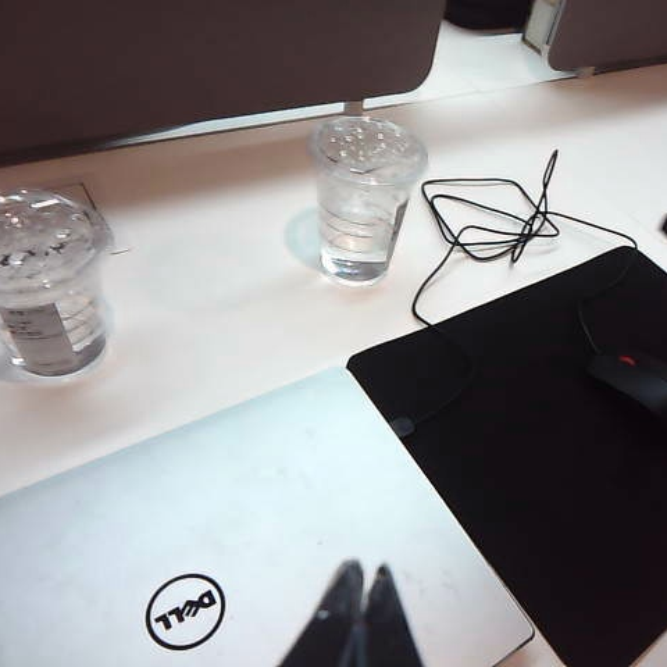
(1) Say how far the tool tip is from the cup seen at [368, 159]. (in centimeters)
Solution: 44.2
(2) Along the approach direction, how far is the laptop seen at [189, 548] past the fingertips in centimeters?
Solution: 19.5
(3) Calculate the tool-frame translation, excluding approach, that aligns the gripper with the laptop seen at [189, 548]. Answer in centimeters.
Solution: 13.1 to the left / 20.6 down
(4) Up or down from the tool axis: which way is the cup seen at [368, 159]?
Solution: down
